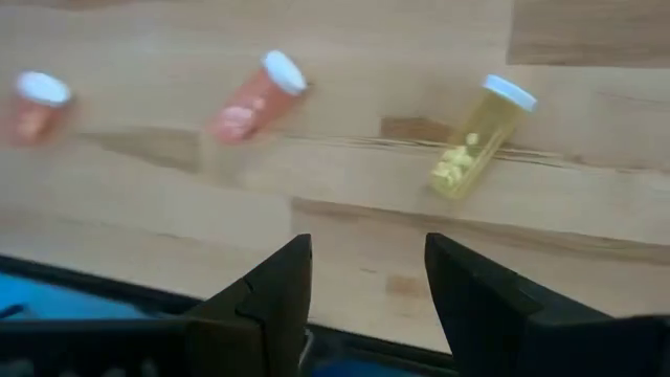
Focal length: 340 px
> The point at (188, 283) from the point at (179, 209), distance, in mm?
around 61 mm
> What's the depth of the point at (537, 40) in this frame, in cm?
around 16.8 cm
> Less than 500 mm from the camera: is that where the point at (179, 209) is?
yep
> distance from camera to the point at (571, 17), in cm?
around 16.2 cm
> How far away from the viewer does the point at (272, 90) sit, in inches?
around 8.3 in
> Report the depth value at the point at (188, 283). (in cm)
around 27.0 cm
